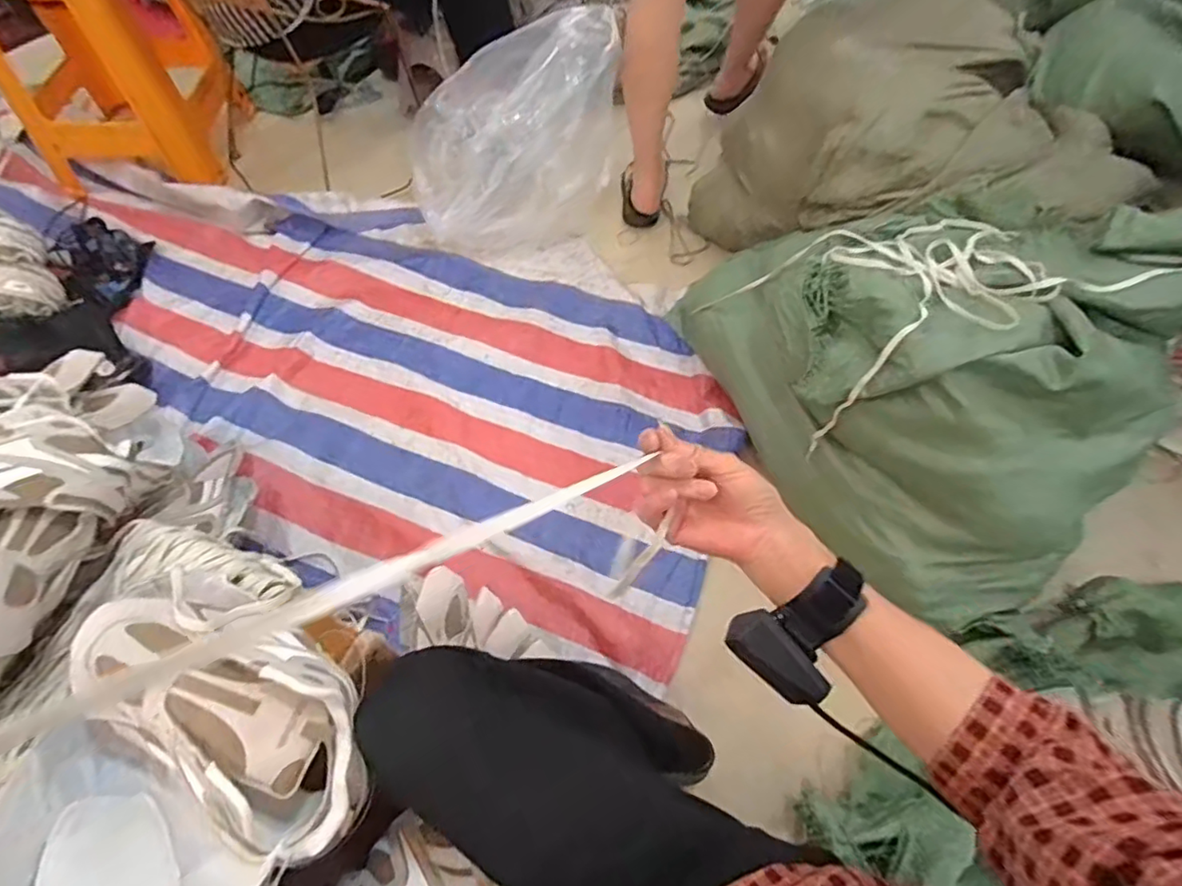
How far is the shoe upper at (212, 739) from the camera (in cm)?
45.1
